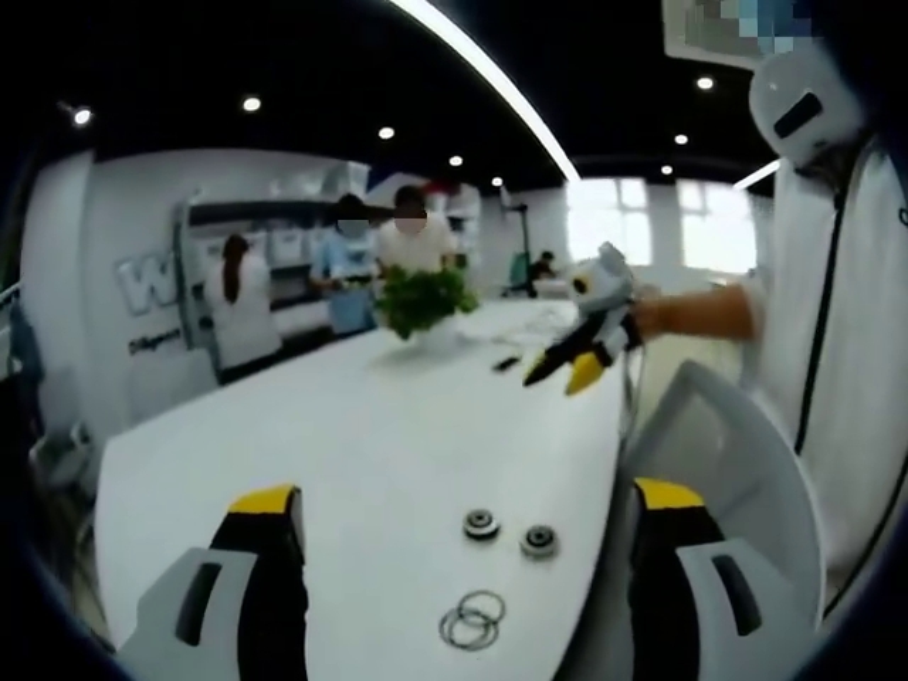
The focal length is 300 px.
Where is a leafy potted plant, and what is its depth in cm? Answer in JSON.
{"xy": [417, 304], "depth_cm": 93.6}
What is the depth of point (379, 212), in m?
2.963
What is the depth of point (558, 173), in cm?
459.2
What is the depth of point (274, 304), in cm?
248.9
